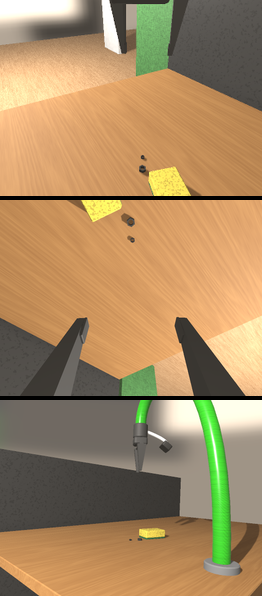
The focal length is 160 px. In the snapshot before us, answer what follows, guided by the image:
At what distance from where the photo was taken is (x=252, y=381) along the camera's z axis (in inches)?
83.27

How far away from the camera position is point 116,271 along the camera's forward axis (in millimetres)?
438

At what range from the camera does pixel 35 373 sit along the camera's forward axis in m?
0.546

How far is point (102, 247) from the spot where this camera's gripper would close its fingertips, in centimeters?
30.4

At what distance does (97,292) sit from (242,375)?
233.5 centimetres

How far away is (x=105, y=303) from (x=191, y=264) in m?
0.272

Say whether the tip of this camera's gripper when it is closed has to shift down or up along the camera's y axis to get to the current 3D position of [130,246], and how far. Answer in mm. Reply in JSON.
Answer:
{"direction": "up", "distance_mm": 145}

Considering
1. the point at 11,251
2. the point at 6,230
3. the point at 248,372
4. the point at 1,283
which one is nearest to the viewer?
the point at 6,230

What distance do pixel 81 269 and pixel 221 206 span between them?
1.158 ft

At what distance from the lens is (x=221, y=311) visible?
0.526m

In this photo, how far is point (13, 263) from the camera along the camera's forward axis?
425 millimetres

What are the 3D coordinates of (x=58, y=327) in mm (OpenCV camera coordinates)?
(-256, 103, 575)

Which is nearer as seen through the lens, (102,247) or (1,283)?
(102,247)

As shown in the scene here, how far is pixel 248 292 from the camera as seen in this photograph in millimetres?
478

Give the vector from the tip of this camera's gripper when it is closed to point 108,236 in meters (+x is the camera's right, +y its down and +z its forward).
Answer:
(-0.053, -0.164, 0.242)

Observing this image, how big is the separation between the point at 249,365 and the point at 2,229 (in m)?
2.440

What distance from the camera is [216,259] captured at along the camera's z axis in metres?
0.416

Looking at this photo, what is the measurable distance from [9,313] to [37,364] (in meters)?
0.194

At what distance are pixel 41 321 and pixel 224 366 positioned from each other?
2.068 meters

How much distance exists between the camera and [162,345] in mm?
636

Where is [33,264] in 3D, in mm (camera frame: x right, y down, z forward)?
(-254, -89, 426)

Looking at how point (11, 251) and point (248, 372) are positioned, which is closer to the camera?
point (11, 251)

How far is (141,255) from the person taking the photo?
41.1cm

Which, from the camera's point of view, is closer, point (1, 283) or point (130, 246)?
point (130, 246)

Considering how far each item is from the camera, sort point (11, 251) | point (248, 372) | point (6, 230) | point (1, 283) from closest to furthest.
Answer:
1. point (6, 230)
2. point (11, 251)
3. point (1, 283)
4. point (248, 372)

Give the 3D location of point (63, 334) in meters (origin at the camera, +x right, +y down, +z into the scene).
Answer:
(-0.247, 0.134, 0.599)

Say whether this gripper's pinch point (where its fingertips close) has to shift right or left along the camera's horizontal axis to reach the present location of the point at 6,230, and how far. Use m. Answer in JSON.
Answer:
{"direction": "left", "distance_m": 0.285}
